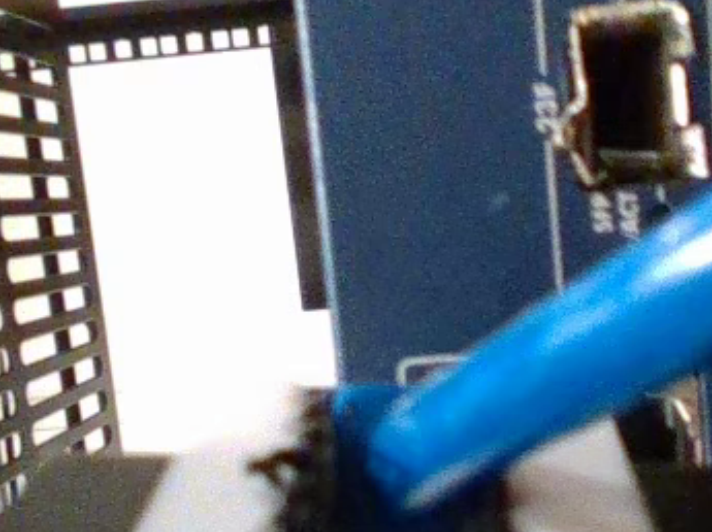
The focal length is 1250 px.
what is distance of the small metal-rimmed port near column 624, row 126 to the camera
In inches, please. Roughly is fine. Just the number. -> 5
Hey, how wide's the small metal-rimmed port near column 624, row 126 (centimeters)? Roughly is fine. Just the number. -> 1
